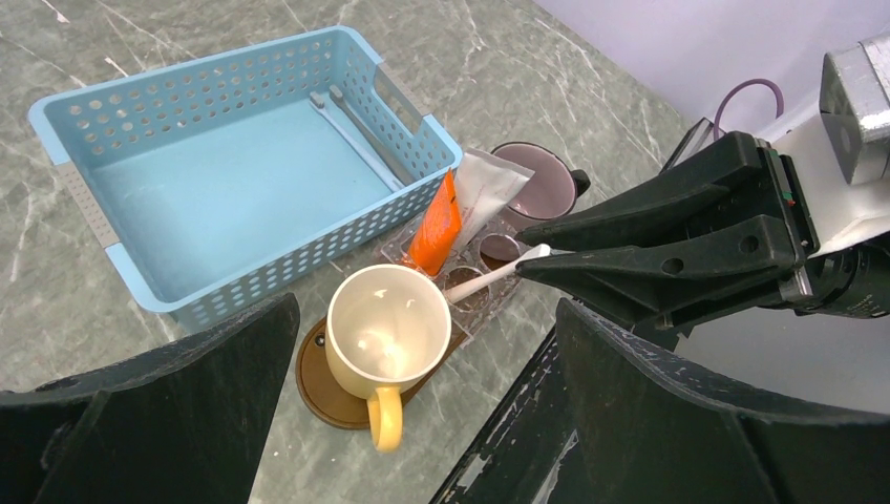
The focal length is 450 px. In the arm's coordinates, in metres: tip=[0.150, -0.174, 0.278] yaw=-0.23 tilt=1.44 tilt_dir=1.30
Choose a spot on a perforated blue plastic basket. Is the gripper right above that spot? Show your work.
Perforated blue plastic basket: at (227, 191)
Going straight down, the gripper lands at: (345, 439)
Error right in the image ~ -0.142 m
Error up in the image ~ 0.217 m
Image right, in the arm's axes = (cos(yaw), sin(yaw)) = (cos(-0.23), sin(-0.23)) = (0.974, -0.228)
Image up, in the arm's axes = (-sin(yaw), cos(yaw)) = (0.228, 0.974)
Move = error right * image right + error up * image up = -0.142 * (0.974, -0.228) + 0.217 * (0.228, 0.974) = (-0.089, 0.244) m
Target = tip + move = (0.150, -0.174) + (-0.089, 0.244) = (0.061, 0.070) m
Distance to move = sqrt((-0.089)**2 + 0.244**2) = 0.260 m
Lined up (within 0.02 m)? 0.260 >= 0.02, so no
